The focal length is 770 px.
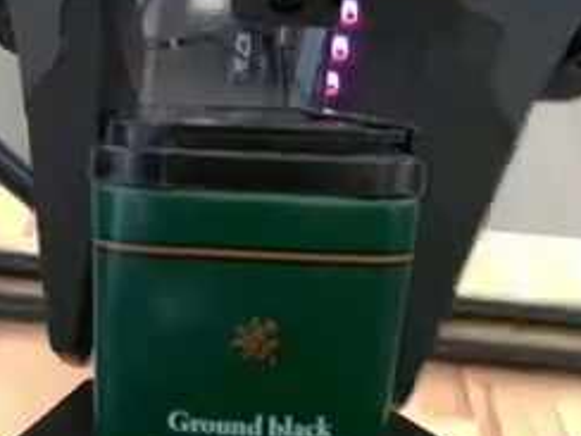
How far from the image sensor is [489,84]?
0.11 m

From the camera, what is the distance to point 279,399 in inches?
2.87

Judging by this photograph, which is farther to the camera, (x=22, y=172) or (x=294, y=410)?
(x=22, y=172)

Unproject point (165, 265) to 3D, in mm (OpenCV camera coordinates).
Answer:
(-11, 4, 69)

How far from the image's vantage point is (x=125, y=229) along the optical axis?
0.222 ft

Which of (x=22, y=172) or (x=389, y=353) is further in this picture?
(x=22, y=172)

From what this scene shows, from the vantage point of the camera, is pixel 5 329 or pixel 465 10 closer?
pixel 465 10

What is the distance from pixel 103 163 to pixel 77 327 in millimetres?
38

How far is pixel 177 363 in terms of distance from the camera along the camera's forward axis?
7.1cm

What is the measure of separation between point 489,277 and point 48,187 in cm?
76.3

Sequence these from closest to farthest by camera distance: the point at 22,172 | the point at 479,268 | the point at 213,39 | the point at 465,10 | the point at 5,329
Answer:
the point at 465,10 < the point at 22,172 < the point at 5,329 < the point at 479,268 < the point at 213,39

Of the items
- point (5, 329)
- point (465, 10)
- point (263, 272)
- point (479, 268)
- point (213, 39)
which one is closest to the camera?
point (263, 272)

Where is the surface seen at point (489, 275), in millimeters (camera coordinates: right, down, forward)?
(196, 60, 831)

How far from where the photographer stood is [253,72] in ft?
7.62

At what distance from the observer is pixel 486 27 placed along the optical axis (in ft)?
0.35

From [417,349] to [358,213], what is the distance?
3.6 centimetres

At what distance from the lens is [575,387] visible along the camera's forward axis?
73.8 cm

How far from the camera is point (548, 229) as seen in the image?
2.40 meters

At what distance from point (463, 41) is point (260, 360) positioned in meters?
0.06

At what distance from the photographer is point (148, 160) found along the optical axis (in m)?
0.07

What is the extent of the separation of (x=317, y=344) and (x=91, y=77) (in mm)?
54

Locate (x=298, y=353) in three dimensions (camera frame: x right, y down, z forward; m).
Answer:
(0.001, 0.013, 0.072)

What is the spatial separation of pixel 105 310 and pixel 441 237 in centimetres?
5.0
